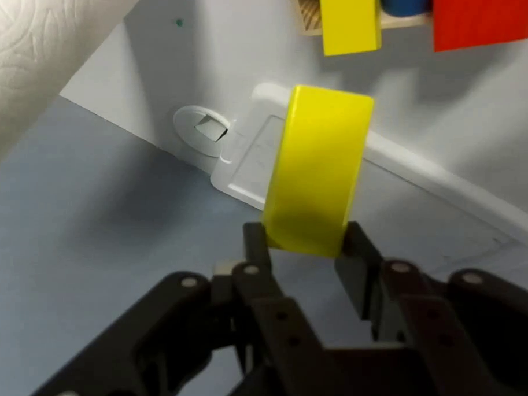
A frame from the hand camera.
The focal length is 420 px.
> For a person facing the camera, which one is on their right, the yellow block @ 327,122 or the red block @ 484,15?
The yellow block
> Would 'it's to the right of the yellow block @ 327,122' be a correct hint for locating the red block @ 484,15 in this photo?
Yes
